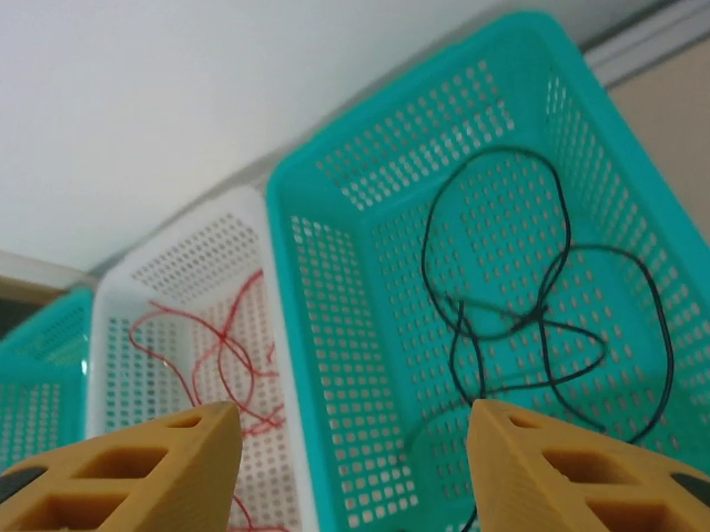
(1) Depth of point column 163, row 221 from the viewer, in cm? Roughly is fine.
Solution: 57 cm.
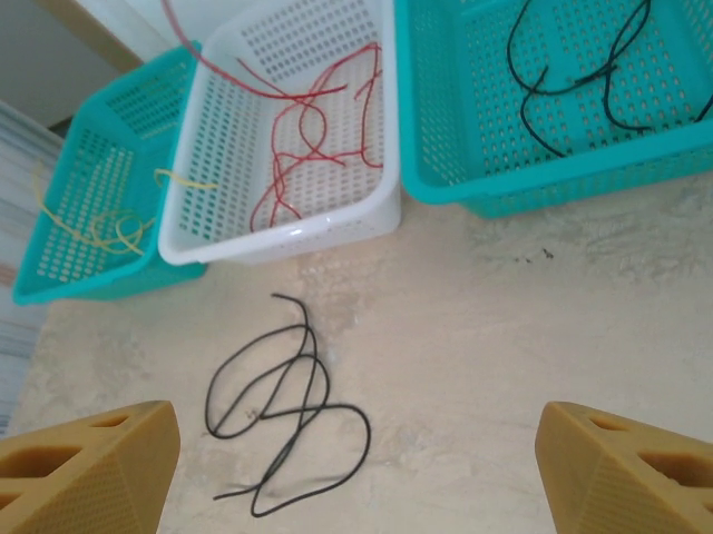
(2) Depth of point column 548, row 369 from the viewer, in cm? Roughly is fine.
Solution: 33 cm.
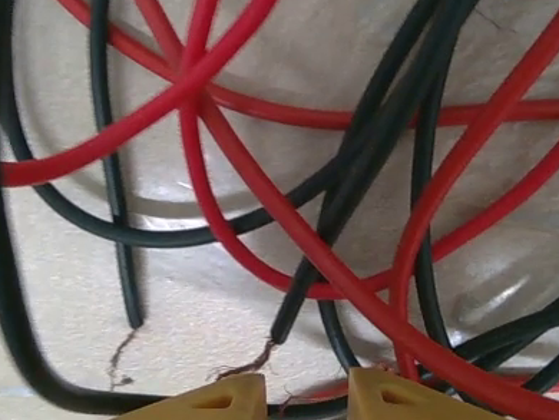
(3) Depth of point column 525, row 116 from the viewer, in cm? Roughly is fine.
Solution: 9 cm.
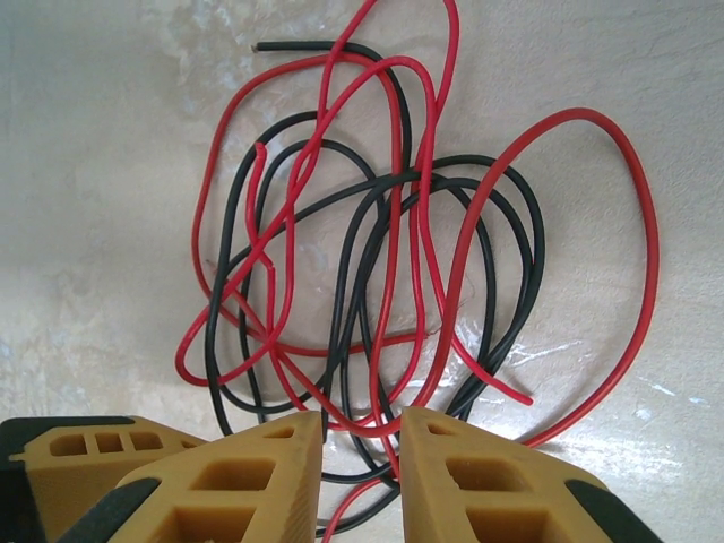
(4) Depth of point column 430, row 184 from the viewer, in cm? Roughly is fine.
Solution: 15 cm.
